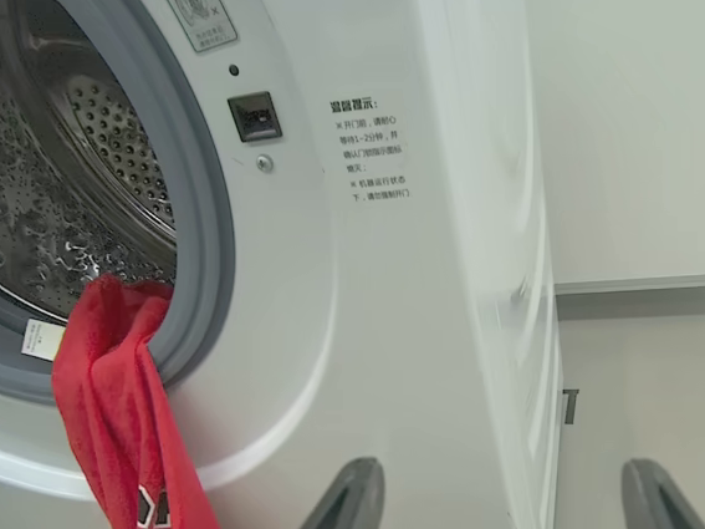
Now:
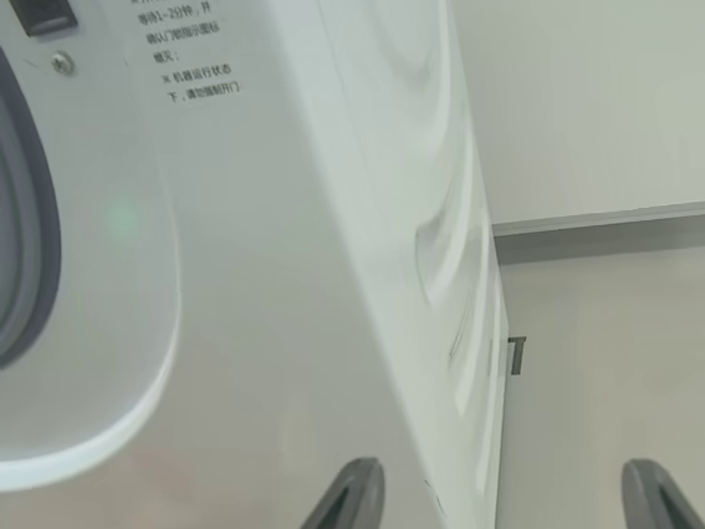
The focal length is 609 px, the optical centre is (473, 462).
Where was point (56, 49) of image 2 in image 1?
[261, 152]
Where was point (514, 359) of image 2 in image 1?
[567, 409]
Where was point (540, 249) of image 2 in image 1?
[596, 308]
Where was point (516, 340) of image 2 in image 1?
[570, 392]
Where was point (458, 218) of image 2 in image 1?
[534, 282]
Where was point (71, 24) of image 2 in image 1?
[277, 135]
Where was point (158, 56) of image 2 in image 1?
[350, 167]
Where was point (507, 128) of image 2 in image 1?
[572, 200]
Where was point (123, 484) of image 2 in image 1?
[243, 502]
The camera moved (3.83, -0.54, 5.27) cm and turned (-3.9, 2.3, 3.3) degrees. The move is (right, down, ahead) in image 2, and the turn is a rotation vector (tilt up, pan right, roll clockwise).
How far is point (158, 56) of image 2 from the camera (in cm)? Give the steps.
Same point in image 1: (350, 167)
Lens distortion: small
Without the rotation = (350, 167) rotated by (3.9, -2.3, -3.3) degrees = (300, 120)
Parallax in x = 300 − 158 = 142 px
Pixels from centre = 300 − 473 = -173 px
Depth = (focal length × move right − pixels from centre × move ahead) ÷ parallax = (609 × 3.83 − (-173) × 5.27) ÷ 142 = (2332.47 − (-911.71)) ÷ 142 = 3244.18 ÷ 142 = 22.8 cm
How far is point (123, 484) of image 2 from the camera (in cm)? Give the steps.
Same point in image 1: (243, 502)
Lens distortion: small
Without the rotation = (243, 502) rotated by (3.9, -2.3, -3.3) degrees = (217, 475)
Parallax in x = 217 − 123 = 94 px
Pixels from centre = 217 − 473 = -256 px
Depth = (focal length × move right − pixels from centre × move ahead) ÷ parallax = (609 × 3.83 − (-256) × 5.27) ÷ 94 = (2332.47 − (-1349.12)) ÷ 94 = 3681.59 ÷ 94 = 39.2 cm
